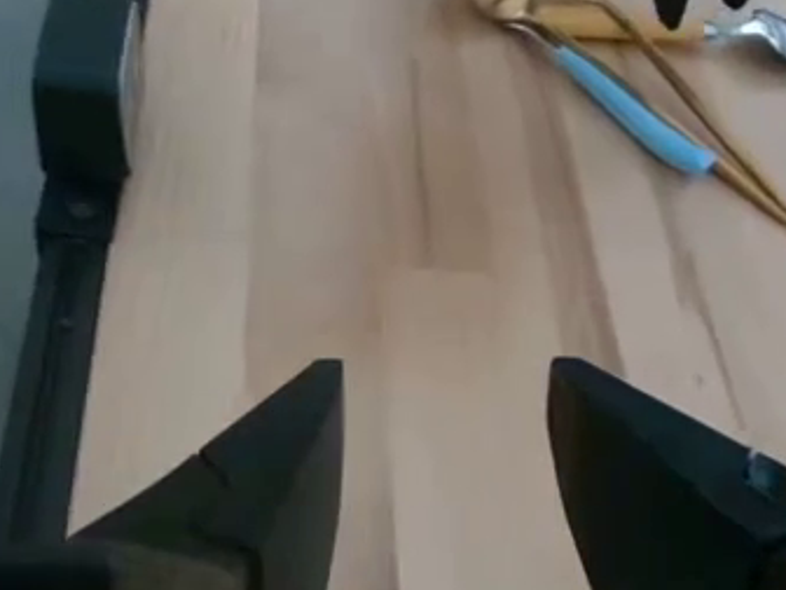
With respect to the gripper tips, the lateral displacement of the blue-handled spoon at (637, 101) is 4.3 in to the right.
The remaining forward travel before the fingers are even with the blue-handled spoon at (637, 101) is 10.0 in.
